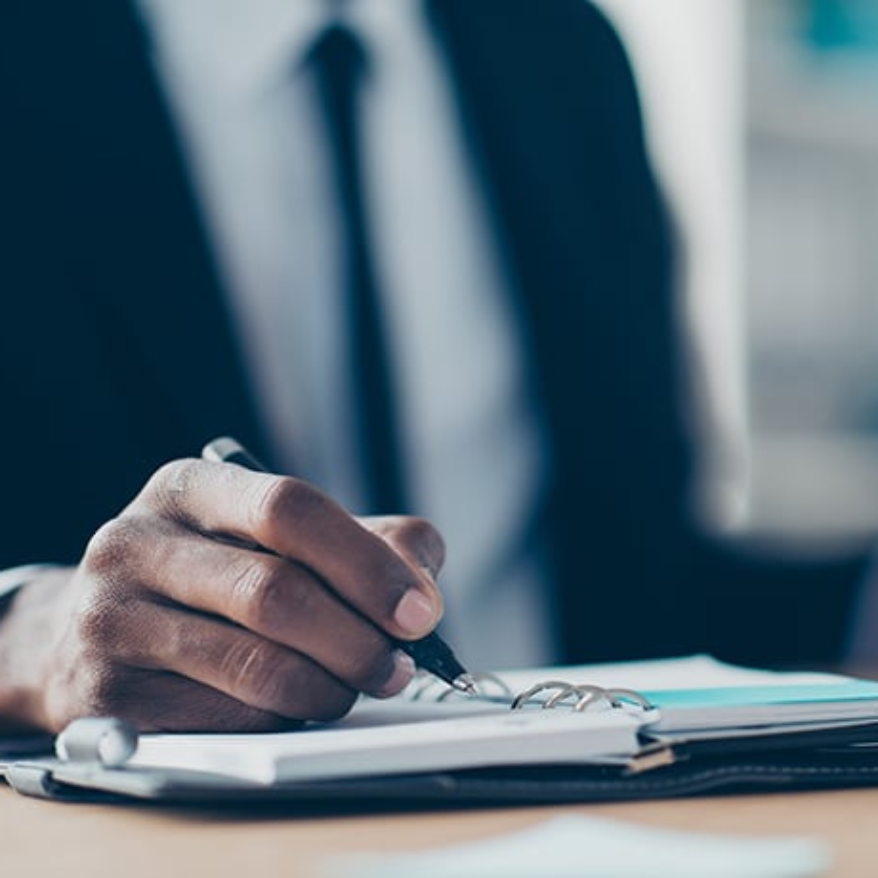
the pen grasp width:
1.0cm.
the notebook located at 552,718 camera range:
72.2cm.
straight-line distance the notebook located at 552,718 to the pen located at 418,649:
5.7cm.
